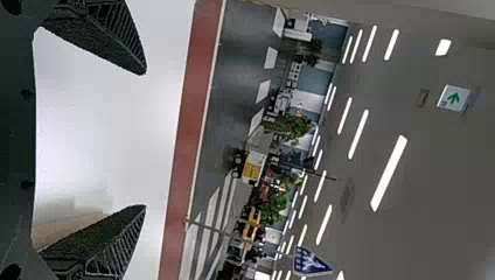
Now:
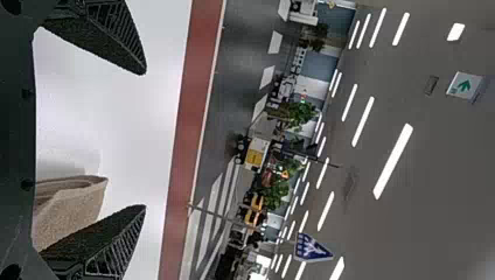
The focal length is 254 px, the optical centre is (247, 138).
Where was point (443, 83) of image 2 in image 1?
[433, 96]
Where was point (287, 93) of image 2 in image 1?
[283, 107]
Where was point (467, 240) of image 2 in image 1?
[465, 251]
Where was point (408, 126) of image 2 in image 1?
[402, 138]
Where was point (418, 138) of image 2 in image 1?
[413, 150]
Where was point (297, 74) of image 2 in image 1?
[292, 88]
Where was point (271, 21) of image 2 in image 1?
[266, 38]
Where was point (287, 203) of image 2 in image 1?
[285, 217]
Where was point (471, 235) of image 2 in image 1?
[468, 245]
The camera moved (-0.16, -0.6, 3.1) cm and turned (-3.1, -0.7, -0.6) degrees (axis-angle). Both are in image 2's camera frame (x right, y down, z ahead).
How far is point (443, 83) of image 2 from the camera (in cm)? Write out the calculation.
Same point in image 1: (433, 96)
Lens distortion: small
Corrected for the turn = (433, 96) rotated by (3.1, 0.7, 0.6) degrees = (440, 83)
Shift in x = 440 − 443 = -3 px, too small to triangulate
Estimated depth ≈ 313.2 cm
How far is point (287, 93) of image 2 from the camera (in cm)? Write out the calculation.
Same point in image 1: (283, 107)
Lens distortion: small
Corrected for the turn = (283, 107) rotated by (3.1, 0.7, 0.6) degrees = (287, 93)
Shift in x = 287 − 287 = 0 px, too small to triangulate
Estimated depth ≈ 927.6 cm
